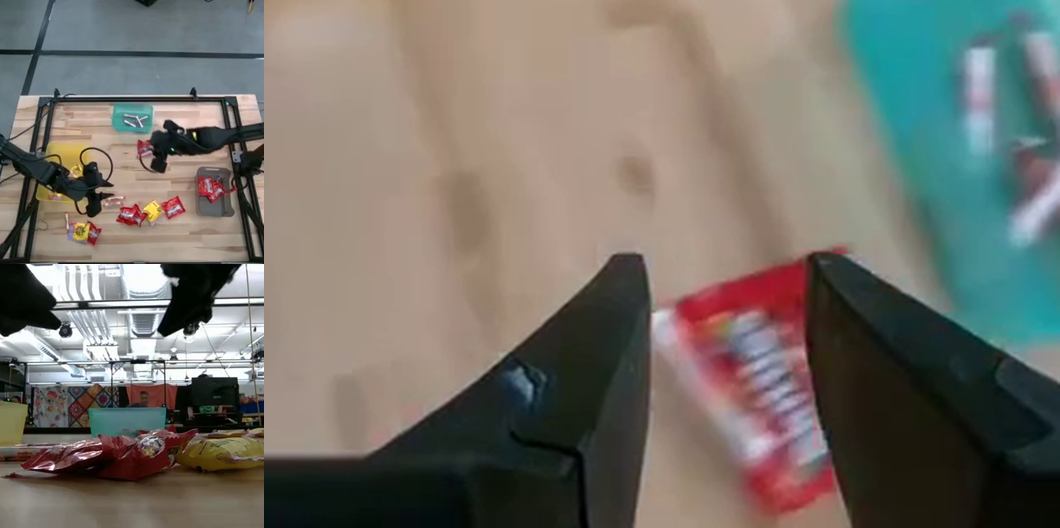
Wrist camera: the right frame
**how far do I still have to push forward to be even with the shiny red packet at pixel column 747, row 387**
13.8 cm

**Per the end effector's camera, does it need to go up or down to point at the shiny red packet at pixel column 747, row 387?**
down

